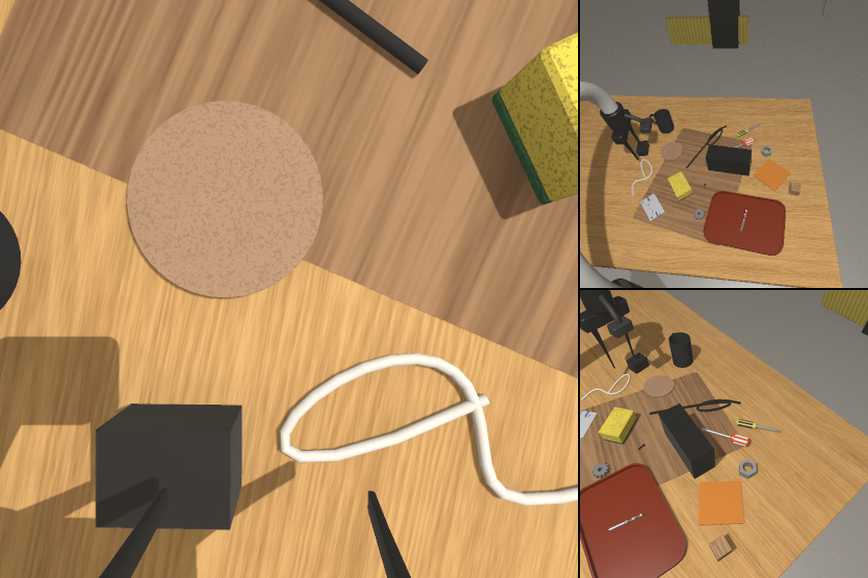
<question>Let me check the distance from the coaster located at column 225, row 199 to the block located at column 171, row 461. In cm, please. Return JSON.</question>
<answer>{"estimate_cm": 11.2}</answer>
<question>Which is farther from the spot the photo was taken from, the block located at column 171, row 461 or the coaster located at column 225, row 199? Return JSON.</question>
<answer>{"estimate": "coaster"}</answer>
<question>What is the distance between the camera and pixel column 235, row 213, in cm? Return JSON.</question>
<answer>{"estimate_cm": 17.8}</answer>
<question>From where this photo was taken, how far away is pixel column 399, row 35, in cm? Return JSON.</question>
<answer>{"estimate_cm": 18.0}</answer>
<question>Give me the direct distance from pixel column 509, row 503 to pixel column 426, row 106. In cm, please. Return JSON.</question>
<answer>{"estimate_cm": 19.1}</answer>
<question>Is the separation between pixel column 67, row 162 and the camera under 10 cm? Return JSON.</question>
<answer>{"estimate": false}</answer>
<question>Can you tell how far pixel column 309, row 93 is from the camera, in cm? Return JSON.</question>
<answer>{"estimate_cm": 18.1}</answer>
